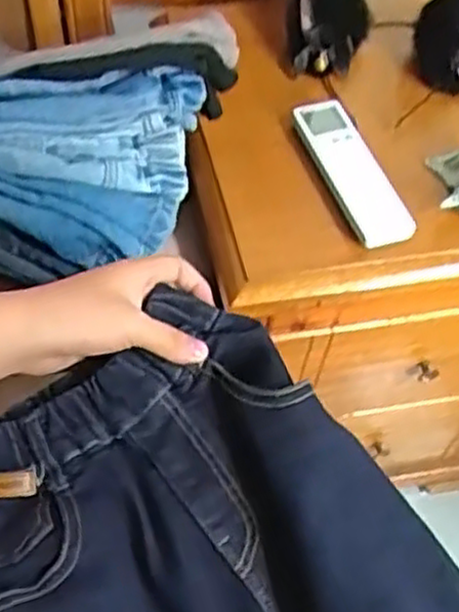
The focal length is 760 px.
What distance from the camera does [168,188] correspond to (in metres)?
0.65

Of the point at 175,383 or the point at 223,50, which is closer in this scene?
the point at 175,383

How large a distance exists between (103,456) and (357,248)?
1.066 ft

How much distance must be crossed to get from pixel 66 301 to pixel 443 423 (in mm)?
691

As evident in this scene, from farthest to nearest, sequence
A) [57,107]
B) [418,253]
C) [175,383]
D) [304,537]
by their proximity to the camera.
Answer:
[418,253] → [57,107] → [175,383] → [304,537]

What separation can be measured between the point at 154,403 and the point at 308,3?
0.52m

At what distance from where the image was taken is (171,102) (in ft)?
2.11

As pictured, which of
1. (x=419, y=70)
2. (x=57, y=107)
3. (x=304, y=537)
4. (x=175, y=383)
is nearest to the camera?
(x=304, y=537)

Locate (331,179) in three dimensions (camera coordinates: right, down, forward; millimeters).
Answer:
(90, -109, 743)

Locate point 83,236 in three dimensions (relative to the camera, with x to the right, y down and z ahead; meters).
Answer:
(-0.114, -0.052, 0.600)

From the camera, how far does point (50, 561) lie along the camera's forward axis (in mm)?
421

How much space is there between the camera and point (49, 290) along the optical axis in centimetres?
44.2

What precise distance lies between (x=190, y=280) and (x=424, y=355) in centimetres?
40.2

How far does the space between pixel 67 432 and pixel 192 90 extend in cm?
31.5

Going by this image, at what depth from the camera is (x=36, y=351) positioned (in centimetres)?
42.4

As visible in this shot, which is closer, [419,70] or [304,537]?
[304,537]

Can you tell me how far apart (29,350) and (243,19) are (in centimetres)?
57.3

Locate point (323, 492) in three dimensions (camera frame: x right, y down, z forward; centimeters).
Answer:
(5.6, 11.1, 44.5)

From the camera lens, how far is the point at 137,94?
0.63 meters

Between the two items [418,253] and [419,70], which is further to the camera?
[419,70]

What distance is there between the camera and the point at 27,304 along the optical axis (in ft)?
1.41

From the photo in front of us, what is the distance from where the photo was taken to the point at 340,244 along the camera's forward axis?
27.37 inches

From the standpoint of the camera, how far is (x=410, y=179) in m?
0.74
